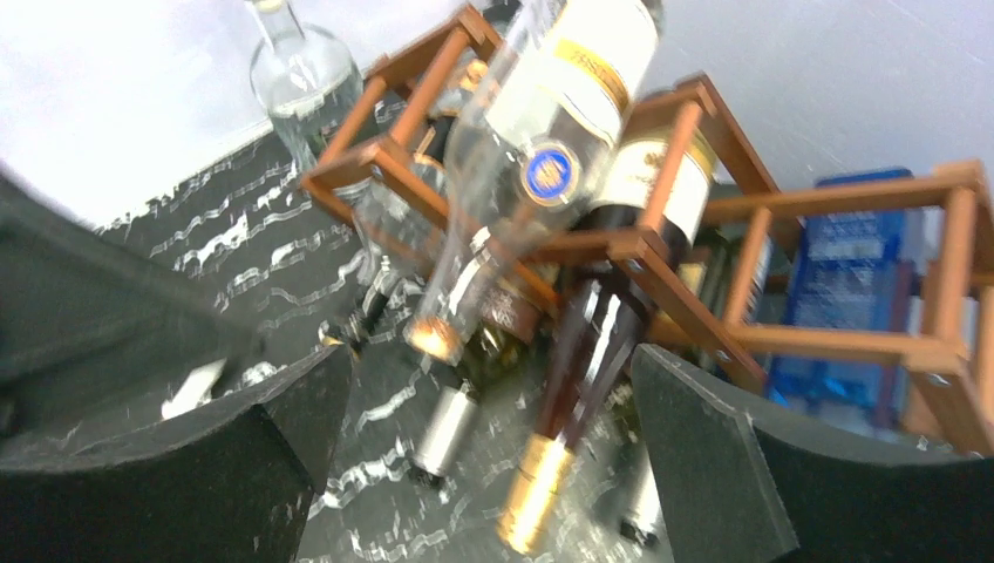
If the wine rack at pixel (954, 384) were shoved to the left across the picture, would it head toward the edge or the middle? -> the middle
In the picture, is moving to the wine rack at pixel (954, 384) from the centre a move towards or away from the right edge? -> towards
